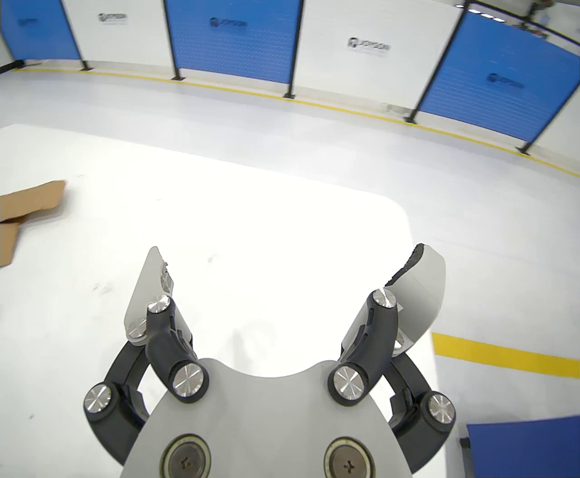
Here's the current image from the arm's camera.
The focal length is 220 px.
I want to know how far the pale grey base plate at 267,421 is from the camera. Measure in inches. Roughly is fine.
The pale grey base plate at 267,421 sits about 2 in away.
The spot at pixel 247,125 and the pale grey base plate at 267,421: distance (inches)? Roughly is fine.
Around 88 in, point to point.
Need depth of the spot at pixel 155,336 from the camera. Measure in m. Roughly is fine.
About 0.07 m.
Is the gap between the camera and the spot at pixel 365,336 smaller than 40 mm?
no
